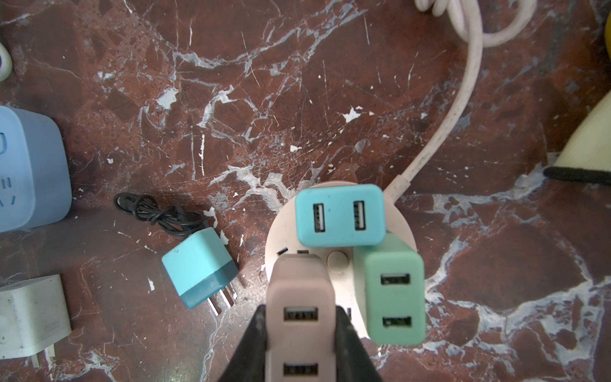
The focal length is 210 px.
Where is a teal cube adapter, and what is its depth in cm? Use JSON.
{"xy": [340, 218], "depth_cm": 9.8}
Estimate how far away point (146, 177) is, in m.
0.194
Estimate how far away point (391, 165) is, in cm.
16.3
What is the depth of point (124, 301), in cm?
20.4
